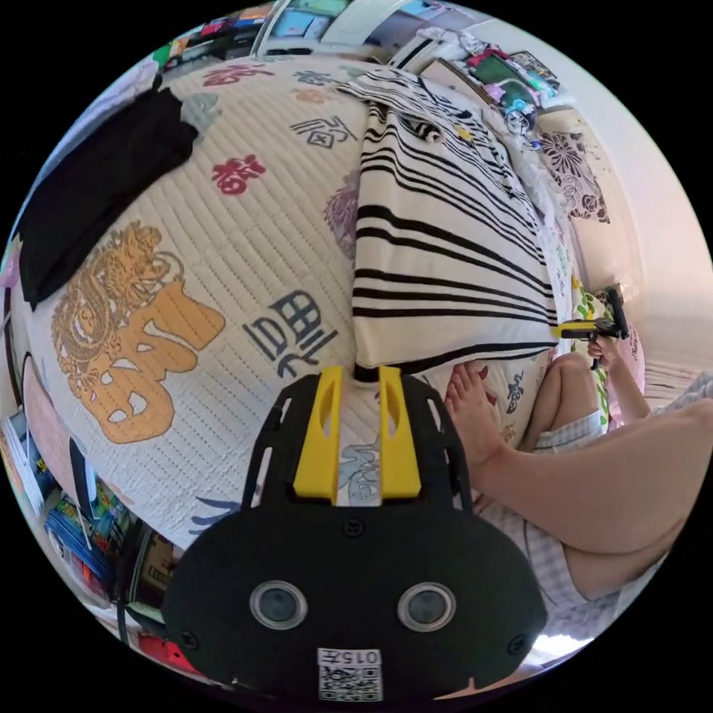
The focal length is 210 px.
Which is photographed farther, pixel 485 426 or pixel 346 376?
pixel 485 426

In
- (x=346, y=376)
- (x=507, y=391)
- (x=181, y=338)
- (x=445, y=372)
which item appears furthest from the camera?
(x=507, y=391)

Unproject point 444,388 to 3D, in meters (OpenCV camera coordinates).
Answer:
(0.107, 0.031, 0.251)

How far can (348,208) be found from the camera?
0.16 m

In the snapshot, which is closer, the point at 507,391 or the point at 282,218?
the point at 282,218

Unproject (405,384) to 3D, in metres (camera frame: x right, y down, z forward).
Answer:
(0.023, 0.011, 0.105)

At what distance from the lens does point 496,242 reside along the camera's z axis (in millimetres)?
253

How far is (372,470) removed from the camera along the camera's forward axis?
20.1 cm

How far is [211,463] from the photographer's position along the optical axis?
5.34 inches

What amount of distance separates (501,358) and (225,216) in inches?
15.47

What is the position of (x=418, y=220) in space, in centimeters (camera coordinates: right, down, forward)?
(6.1, -15.0, 18.4)

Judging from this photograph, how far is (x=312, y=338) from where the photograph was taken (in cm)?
16.4

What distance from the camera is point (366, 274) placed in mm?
172

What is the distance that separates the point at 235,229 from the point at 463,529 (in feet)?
0.71

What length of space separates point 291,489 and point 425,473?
0.05 metres

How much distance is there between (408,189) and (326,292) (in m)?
0.15

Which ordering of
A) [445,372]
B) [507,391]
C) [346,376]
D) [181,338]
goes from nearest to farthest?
[181,338]
[346,376]
[445,372]
[507,391]

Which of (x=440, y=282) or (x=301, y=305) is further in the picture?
(x=440, y=282)

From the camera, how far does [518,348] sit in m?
0.31

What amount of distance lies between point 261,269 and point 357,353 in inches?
4.09

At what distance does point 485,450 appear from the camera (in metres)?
0.27

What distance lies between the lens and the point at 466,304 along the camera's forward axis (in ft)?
0.75

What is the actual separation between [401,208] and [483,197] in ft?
0.67
